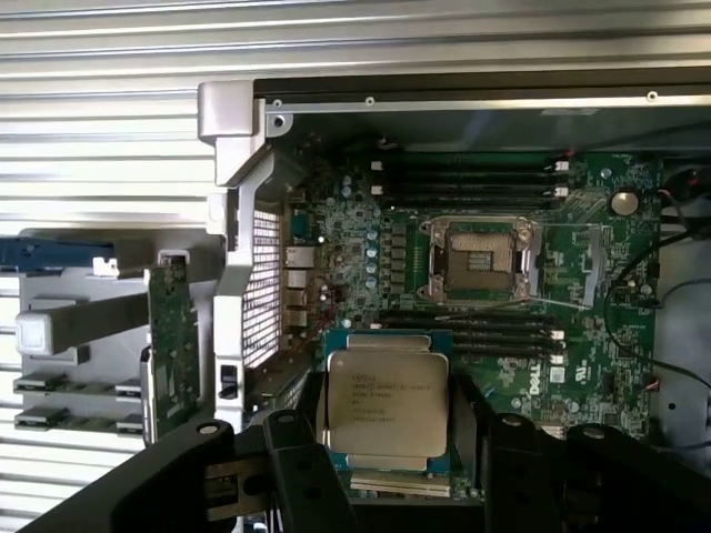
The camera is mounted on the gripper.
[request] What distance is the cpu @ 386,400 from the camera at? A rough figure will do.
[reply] 6 in
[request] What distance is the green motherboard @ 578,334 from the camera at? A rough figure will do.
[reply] 14 in
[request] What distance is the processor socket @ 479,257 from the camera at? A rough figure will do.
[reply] 14 in
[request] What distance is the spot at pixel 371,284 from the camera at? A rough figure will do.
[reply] 15 in
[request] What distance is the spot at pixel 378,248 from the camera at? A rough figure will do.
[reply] 15 in
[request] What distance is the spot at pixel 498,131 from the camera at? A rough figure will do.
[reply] 12 in
